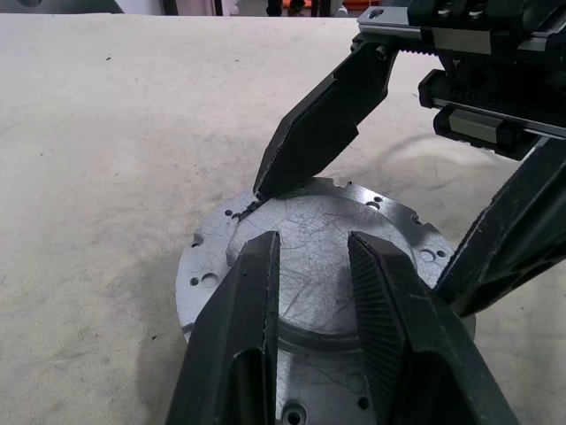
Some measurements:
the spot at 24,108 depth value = 0.231 m.
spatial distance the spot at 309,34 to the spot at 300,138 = 0.256 m.
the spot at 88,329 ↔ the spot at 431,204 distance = 0.160 m.
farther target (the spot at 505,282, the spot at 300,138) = The spot at 300,138.
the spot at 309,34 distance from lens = 0.341 m.
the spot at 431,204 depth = 0.177 m.
